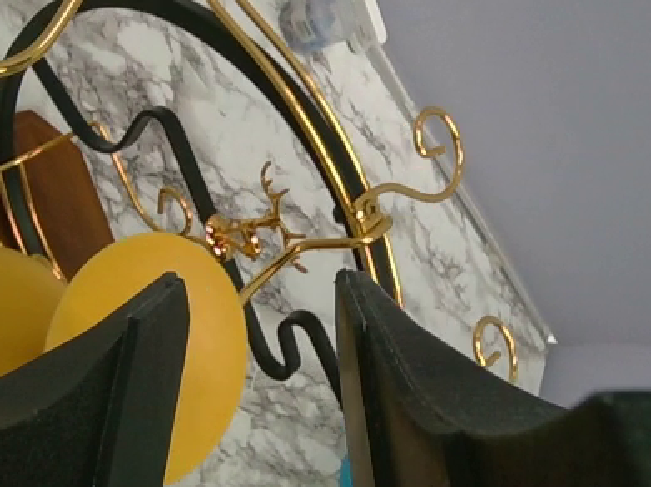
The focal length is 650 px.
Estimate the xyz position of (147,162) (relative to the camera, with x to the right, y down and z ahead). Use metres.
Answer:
(-0.145, -0.066, 0.521)

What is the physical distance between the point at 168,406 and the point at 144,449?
2.0 cm

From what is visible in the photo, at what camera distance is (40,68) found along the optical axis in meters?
0.328

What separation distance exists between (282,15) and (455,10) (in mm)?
210

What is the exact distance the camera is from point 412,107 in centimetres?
84.8

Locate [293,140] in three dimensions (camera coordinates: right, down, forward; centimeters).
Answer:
(-3.3, -10.6, 66.2)

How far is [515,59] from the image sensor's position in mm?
756

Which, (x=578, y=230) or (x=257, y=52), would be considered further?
(x=578, y=230)

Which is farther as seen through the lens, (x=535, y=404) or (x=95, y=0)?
(x=95, y=0)

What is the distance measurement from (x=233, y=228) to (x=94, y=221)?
0.673ft

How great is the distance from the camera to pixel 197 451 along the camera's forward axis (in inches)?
8.03

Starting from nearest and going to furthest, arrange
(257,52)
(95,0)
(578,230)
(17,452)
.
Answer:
1. (17,452)
2. (257,52)
3. (95,0)
4. (578,230)

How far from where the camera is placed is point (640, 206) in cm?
86.3

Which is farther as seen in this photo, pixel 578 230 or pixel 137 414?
pixel 578 230

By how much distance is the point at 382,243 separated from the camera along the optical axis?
260mm

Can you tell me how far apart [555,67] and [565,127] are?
91 millimetres

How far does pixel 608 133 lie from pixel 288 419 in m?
0.504

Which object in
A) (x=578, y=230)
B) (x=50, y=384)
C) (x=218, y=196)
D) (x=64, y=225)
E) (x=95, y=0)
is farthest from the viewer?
(x=578, y=230)

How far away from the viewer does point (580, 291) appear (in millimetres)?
1048

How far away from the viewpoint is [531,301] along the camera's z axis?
1.100 metres

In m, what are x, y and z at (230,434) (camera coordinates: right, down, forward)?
(-0.083, 0.166, 0.576)

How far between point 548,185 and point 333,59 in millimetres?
361

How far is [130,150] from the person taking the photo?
508mm
